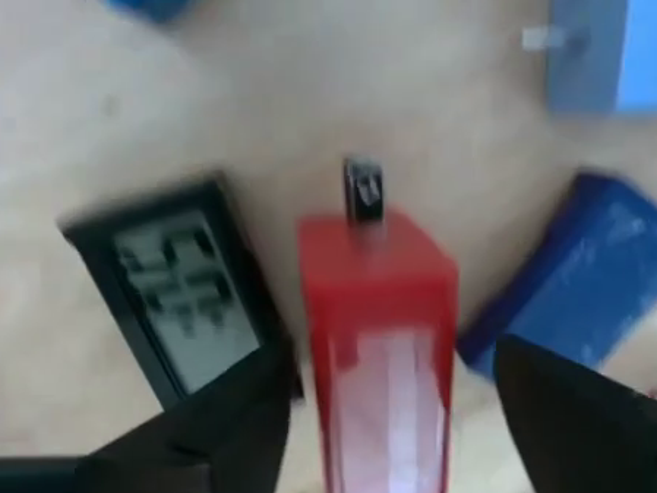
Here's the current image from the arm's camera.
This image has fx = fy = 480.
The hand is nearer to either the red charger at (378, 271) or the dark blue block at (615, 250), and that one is the red charger.
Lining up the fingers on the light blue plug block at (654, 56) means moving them 5.0 cm to the right and 6.3 cm up.
